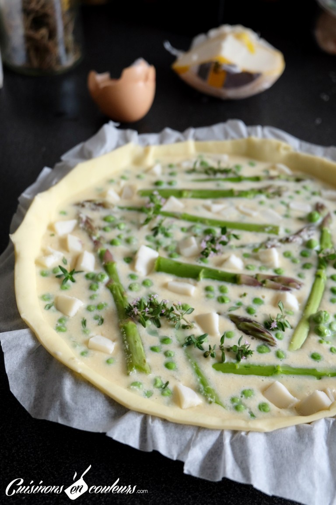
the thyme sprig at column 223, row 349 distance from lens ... 0.505 m
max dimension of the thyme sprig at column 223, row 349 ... 0.041 m
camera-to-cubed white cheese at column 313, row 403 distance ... 0.484 m
